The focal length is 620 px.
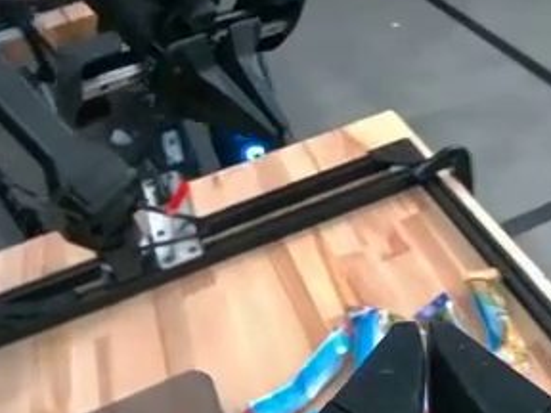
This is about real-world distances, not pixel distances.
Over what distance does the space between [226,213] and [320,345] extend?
0.793 feet

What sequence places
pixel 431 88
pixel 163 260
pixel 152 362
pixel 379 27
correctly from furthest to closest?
pixel 379 27 > pixel 431 88 > pixel 163 260 > pixel 152 362

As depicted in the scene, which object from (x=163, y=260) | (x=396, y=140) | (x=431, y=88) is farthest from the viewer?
(x=431, y=88)

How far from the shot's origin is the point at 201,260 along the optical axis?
0.755 meters

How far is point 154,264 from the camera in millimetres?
747

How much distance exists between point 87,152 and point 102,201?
0.175 ft

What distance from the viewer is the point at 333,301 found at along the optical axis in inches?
26.15

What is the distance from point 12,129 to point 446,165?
1.559 feet

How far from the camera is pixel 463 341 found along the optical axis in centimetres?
9.2

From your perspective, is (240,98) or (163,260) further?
(163,260)

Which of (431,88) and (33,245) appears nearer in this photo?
(33,245)

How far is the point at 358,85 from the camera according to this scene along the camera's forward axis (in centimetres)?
279.8

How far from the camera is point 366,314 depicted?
1.949ft

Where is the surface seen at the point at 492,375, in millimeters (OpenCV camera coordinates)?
(29, 22, 78)

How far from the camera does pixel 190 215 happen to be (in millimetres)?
803

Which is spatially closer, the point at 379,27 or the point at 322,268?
the point at 322,268

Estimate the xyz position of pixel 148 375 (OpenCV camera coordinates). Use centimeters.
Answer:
(-12.7, 17.4, 65.5)

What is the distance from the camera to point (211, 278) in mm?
745

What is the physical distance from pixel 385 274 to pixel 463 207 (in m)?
0.127

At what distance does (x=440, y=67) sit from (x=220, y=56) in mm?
2493

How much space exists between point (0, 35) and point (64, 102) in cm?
132.4

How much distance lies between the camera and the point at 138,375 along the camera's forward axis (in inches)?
25.93

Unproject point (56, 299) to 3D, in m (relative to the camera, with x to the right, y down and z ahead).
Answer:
(-0.246, 0.108, 0.754)
